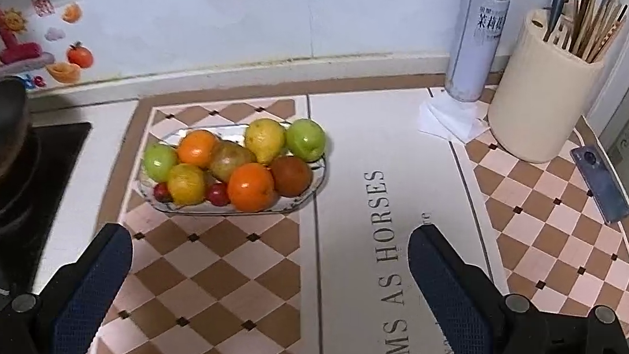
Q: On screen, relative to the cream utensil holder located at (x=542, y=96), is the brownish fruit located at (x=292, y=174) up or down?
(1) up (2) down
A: (2) down
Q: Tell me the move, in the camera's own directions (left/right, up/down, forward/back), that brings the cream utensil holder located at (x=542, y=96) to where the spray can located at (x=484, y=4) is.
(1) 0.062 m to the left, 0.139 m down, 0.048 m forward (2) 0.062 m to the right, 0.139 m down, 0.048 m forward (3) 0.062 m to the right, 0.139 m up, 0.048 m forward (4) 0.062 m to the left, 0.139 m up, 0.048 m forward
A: (4) 0.062 m to the left, 0.139 m up, 0.048 m forward
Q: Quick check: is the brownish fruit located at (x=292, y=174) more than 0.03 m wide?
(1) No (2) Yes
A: (2) Yes
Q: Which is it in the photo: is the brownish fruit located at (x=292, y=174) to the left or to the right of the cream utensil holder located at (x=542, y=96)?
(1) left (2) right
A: (1) left
